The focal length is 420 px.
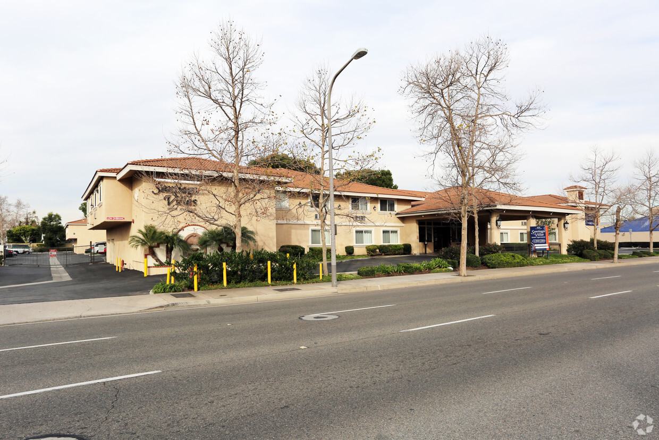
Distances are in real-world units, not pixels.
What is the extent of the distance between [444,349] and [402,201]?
33700mm

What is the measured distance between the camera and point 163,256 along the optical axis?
77.7 ft

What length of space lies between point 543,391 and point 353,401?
227 cm

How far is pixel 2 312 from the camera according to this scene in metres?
12.0

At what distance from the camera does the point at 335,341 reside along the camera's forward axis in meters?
7.64

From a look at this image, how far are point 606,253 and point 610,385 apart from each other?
3552cm

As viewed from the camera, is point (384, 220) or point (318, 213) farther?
point (384, 220)

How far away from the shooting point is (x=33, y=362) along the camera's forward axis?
664 centimetres

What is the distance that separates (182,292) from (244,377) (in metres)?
10.9

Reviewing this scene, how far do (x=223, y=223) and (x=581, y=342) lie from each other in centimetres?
2005

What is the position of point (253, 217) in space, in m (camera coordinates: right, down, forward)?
(-4.64, -0.16, 25.58)

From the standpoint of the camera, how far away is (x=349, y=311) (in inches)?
444

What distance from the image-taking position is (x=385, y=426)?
13.4ft

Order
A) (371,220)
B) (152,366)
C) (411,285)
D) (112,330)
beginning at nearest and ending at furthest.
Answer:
1. (152,366)
2. (112,330)
3. (411,285)
4. (371,220)

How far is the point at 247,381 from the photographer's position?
545 cm

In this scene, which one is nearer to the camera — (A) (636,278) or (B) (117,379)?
(B) (117,379)

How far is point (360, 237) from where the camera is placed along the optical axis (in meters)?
36.5

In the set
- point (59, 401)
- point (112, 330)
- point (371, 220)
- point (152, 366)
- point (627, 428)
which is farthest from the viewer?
point (371, 220)

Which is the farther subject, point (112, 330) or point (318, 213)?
point (318, 213)

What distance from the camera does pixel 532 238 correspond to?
31.4 meters

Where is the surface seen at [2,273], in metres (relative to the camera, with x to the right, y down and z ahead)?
(-20.28, 3.33, 26.09)

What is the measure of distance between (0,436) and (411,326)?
6.87 m

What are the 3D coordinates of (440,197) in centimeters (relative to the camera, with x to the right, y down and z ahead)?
(747, -150, 2822)
